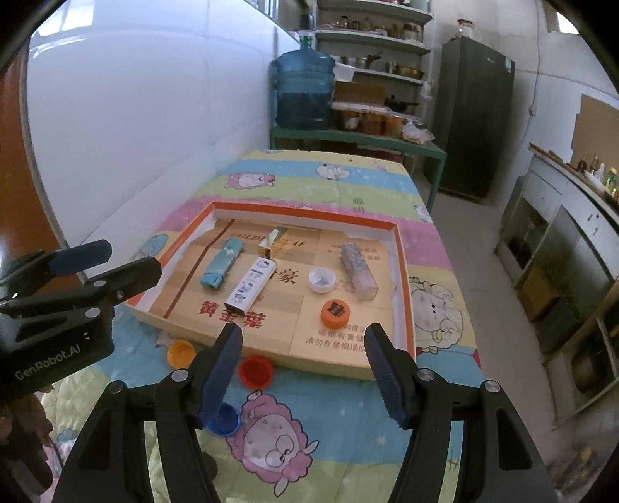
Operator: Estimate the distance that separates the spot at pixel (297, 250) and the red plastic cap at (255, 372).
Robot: Close to 0.179 m.
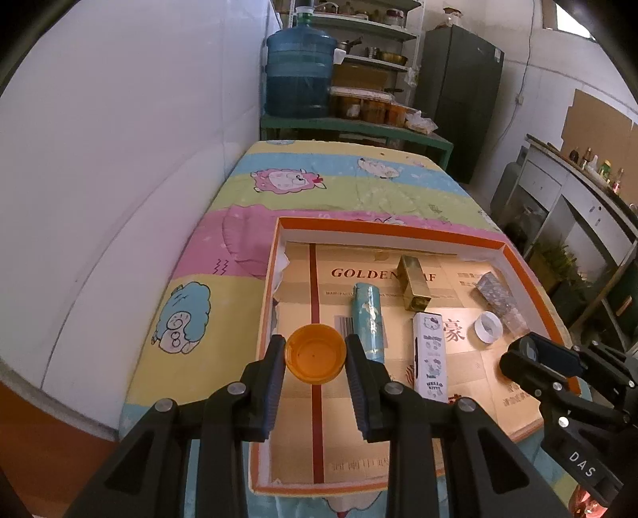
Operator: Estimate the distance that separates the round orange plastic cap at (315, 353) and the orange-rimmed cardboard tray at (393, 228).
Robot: Close to 0.176 m.
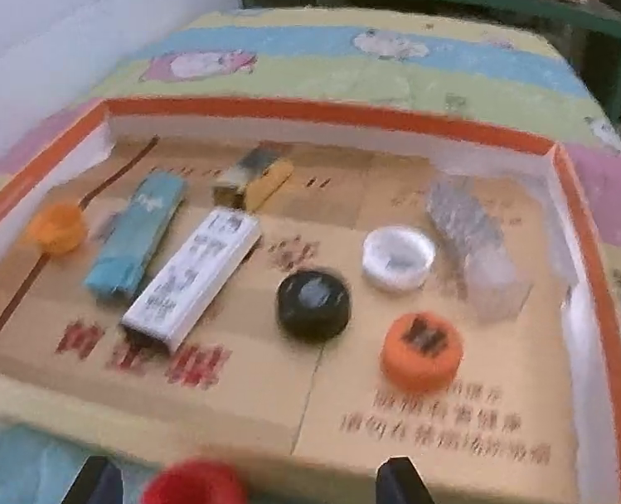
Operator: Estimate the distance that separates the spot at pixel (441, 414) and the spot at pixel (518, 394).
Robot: Close to 0.034 m.
